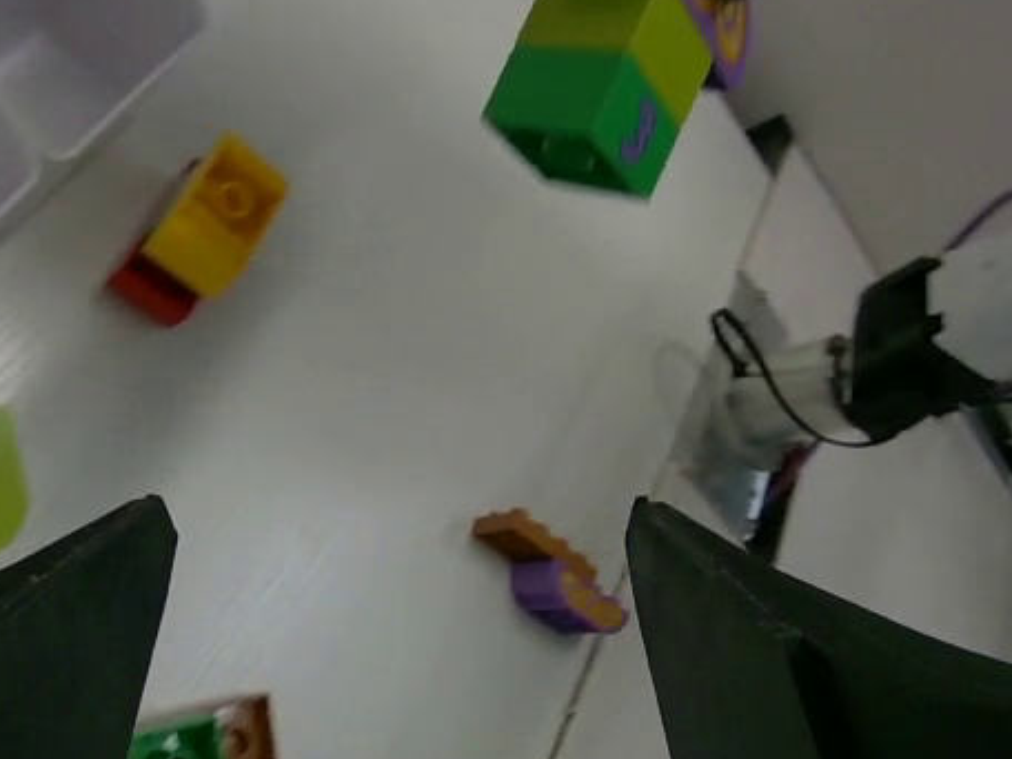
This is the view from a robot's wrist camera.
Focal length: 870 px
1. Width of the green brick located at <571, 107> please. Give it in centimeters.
About 2.9 cm
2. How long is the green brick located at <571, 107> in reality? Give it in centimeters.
About 4.2 cm
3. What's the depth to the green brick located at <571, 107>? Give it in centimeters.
About 18.6 cm
